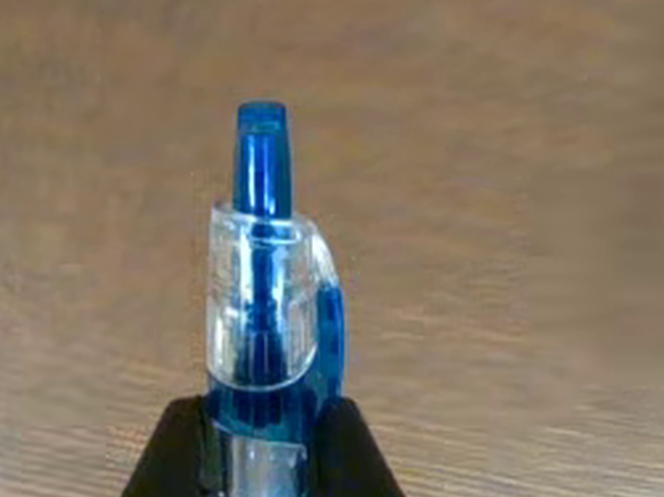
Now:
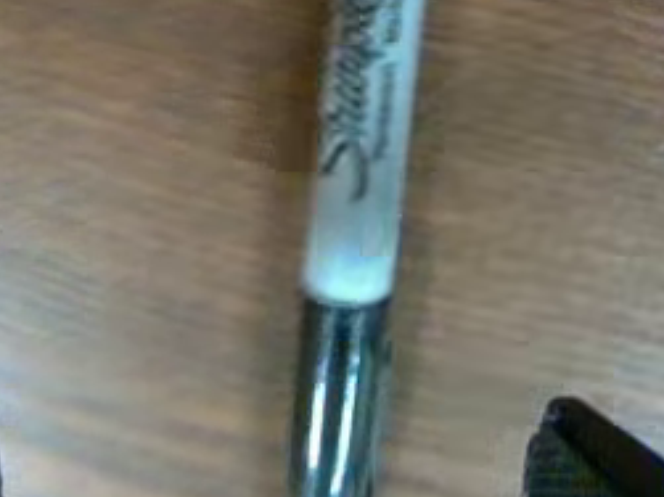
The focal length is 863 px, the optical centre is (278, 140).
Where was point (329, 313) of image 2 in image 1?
out of view
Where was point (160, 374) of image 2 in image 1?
out of view
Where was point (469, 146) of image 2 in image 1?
out of view
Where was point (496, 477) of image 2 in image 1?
out of view
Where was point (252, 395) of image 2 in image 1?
out of view
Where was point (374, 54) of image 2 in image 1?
out of view
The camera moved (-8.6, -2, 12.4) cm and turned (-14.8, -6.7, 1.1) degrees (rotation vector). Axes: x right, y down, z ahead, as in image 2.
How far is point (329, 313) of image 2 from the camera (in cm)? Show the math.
In image 1: out of view, so can't triangulate
Depth by eye ≈ 11.9 cm
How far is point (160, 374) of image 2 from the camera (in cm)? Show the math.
In image 1: out of view, so can't triangulate
Depth by eye ≈ 13.9 cm
